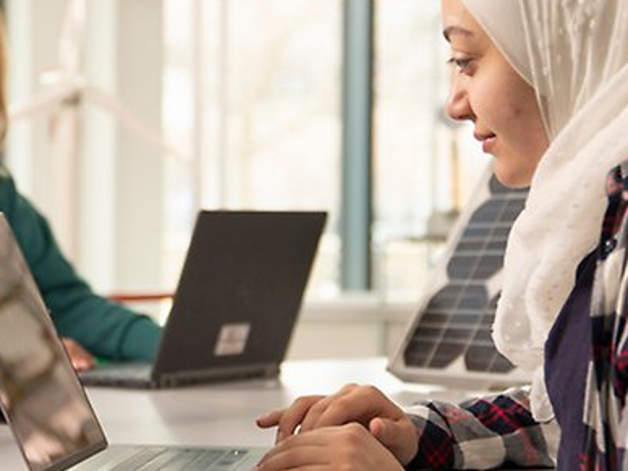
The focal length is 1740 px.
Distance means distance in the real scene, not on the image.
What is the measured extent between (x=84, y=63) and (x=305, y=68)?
3.75 feet

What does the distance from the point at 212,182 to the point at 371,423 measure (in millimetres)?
5375

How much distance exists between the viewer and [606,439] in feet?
3.77

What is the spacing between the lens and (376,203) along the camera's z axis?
7.02 meters

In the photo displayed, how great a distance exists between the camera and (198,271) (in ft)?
6.66

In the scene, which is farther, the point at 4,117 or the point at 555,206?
the point at 4,117

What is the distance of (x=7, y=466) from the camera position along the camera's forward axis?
53.7 inches

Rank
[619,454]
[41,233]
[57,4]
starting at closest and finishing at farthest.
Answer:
[619,454]
[41,233]
[57,4]

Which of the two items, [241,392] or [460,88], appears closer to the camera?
[460,88]

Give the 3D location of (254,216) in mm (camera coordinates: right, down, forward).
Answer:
(-70, -23, 2075)

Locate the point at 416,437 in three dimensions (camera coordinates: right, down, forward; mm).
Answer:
(81, 161, 1406)

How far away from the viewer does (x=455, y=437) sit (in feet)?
4.71

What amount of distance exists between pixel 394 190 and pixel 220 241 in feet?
16.5

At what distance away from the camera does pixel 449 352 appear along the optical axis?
2.11 m

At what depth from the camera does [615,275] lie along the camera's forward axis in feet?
3.75

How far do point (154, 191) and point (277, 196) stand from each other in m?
0.92

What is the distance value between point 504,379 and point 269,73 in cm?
485

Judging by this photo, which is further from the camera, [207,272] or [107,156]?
[107,156]

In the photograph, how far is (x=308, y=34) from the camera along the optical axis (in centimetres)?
687

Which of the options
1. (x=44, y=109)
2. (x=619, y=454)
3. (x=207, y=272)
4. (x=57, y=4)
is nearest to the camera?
(x=619, y=454)

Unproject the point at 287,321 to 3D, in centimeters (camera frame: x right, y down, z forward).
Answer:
(-3, 11, 225)

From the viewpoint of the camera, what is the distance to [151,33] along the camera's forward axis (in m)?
6.03

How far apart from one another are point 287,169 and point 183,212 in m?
0.76
